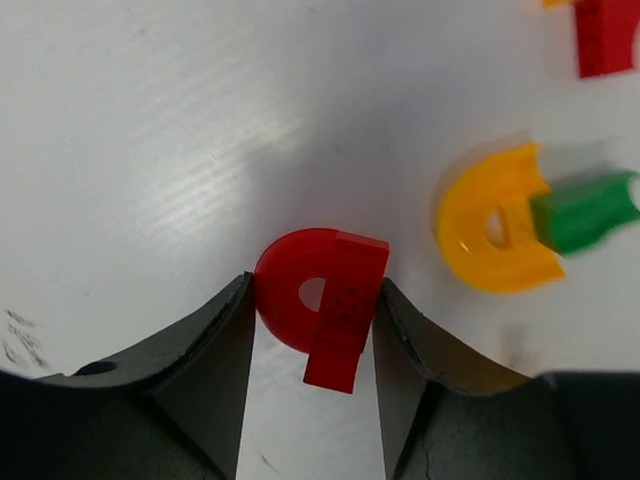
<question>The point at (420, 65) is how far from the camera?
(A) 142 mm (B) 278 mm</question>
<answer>A</answer>
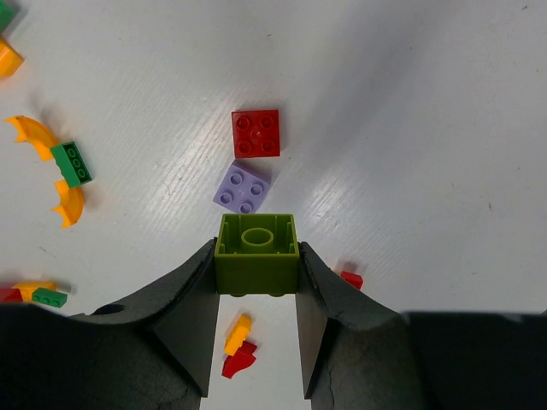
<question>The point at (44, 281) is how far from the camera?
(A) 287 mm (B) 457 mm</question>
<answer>A</answer>
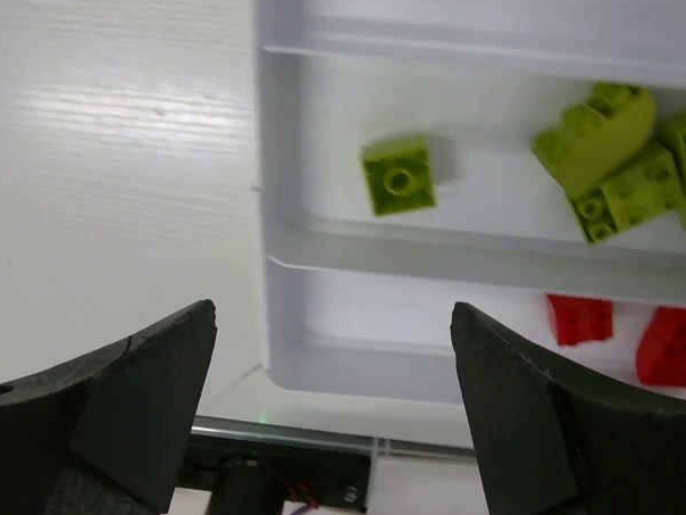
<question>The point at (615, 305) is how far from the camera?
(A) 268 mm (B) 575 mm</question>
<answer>A</answer>
